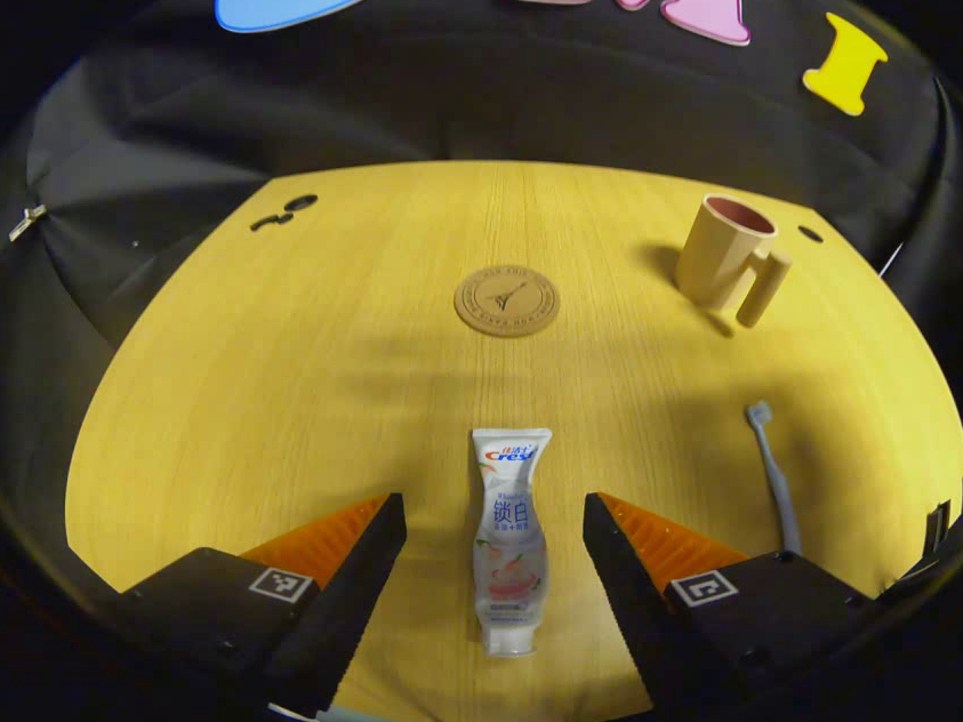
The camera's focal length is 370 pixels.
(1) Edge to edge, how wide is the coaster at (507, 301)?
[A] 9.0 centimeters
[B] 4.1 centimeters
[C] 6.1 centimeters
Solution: A
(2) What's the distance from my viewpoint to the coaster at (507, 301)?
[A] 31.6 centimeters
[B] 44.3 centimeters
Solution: A
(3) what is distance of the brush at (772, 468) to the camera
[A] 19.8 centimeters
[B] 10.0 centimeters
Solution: A
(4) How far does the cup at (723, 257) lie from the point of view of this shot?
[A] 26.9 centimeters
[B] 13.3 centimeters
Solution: A
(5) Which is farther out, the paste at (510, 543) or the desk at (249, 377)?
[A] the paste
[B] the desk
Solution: B
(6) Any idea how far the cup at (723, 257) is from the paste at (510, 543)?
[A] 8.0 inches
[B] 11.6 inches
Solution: B
